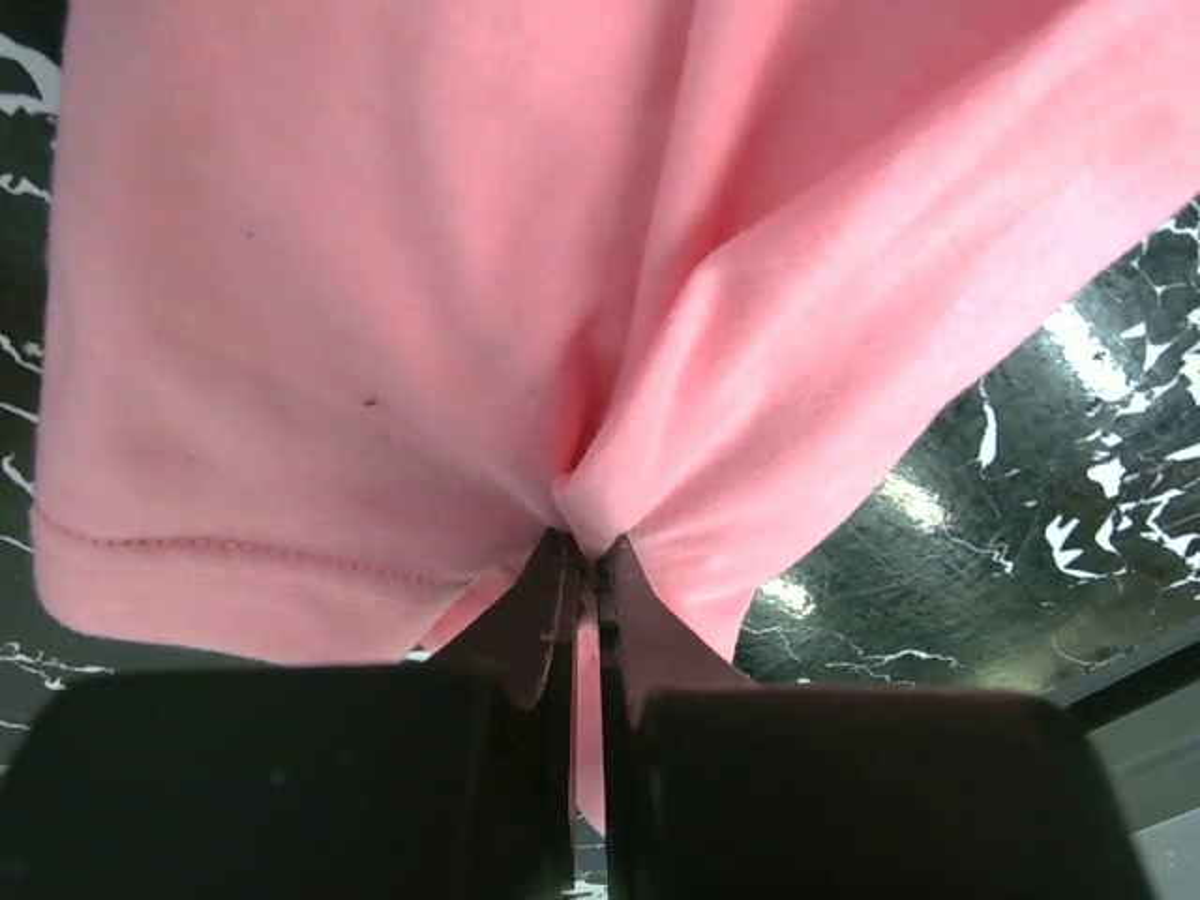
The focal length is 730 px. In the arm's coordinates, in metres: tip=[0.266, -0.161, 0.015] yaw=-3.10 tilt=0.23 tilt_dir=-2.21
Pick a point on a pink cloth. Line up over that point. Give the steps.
Pink cloth: pixel (375, 282)
Where the gripper would land: (591, 538)
Offset right in the image: about -0.032 m
Offset up in the image: about 0.061 m
Image right, in the arm's axes = (cos(yaw), sin(yaw)) = (cos(-3.10), sin(-3.10)) = (-0.999, -0.042)
Image up, in the arm's axes = (-sin(yaw), cos(yaw)) = (0.042, -0.999)
Move = offset right * image right + offset up * image up = -0.032 * (-0.999, -0.042) + 0.061 * (0.042, -0.999) = (0.035, -0.060) m
New position = tip + move = (0.266, -0.161) + (0.035, -0.060) = (0.301, -0.221) m
Distance to move = sqrt(0.035^2 + (-0.060)^2) = 0.069 m
Lined up before the move (within 0.02 m)? 0.069 >= 0.02, so no
